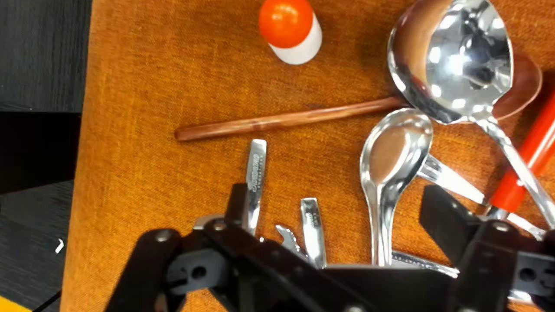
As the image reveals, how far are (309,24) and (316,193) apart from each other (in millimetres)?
112

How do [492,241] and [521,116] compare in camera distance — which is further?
[521,116]

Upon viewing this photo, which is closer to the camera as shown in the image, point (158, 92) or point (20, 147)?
point (158, 92)

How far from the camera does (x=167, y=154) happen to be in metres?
0.249

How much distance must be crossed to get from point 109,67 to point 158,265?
0.708 feet

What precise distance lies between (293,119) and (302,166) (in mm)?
34

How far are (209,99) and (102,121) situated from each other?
99mm

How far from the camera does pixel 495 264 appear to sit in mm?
89

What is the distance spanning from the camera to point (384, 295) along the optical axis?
85mm

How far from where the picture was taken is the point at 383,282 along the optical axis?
3.54 inches

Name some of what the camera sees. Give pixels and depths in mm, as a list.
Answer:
- silver ladle (455, 61): 154 mm
- silver spoon (386, 173): 187 mm
- wooden spoon (285, 121): 213 mm

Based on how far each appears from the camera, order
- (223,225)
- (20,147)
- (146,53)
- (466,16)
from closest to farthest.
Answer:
1. (223,225)
2. (466,16)
3. (146,53)
4. (20,147)

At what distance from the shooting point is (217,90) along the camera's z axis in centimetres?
23.1

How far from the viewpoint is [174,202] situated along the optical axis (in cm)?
25.1

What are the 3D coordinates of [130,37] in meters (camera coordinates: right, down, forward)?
(-0.113, -0.092, 0.245)

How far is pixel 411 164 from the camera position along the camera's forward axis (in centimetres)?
18.3

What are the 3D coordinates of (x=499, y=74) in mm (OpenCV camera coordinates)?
(108, -41, 155)

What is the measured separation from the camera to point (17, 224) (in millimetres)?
991
